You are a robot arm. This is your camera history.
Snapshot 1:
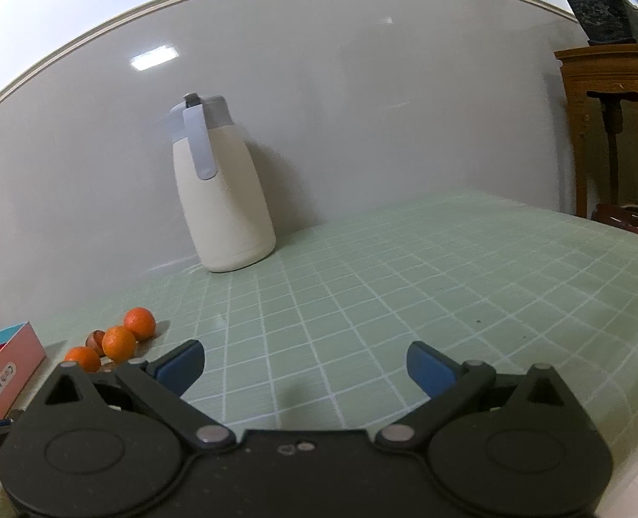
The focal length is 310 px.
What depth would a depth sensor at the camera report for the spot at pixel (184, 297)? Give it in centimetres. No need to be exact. 40 centimeters
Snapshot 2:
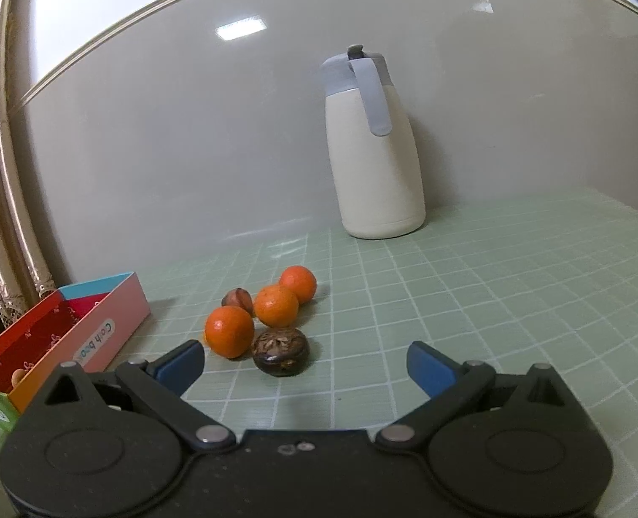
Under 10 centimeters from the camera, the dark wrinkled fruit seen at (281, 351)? nope
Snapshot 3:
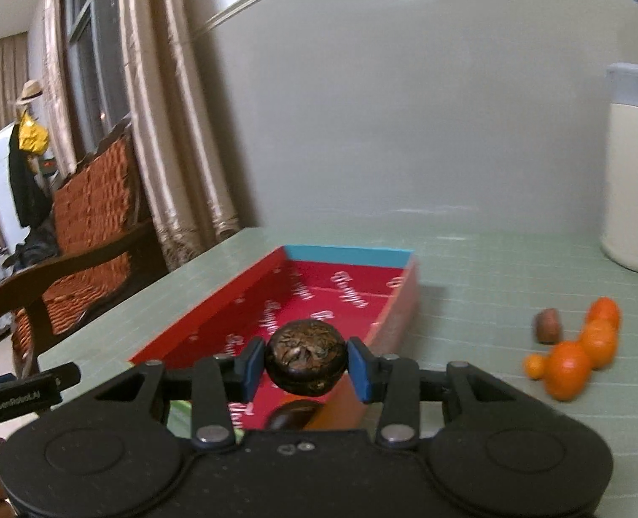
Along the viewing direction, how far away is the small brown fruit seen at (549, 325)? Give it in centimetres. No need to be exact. 21 centimeters
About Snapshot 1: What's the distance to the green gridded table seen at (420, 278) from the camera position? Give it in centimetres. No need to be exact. 30 centimeters
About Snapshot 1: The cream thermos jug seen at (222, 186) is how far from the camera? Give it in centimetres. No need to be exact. 41 centimeters
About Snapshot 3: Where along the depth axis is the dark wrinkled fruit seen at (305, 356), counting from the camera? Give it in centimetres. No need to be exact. 11 centimeters
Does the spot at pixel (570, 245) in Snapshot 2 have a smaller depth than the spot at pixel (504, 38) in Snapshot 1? yep
